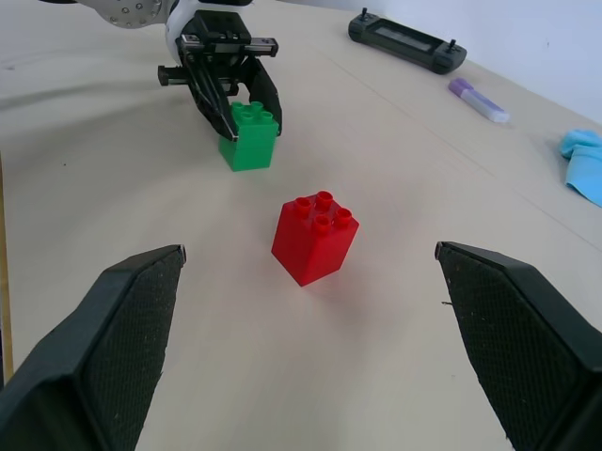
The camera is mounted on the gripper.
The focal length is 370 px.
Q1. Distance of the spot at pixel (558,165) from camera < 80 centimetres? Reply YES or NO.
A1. YES

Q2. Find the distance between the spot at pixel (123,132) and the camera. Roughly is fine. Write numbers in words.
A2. twenty-eight centimetres

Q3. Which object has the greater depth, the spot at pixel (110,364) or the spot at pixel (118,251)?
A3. the spot at pixel (118,251)

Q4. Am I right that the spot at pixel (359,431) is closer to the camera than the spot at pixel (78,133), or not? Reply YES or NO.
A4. YES

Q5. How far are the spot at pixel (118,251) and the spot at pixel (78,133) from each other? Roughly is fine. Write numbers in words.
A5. twelve centimetres

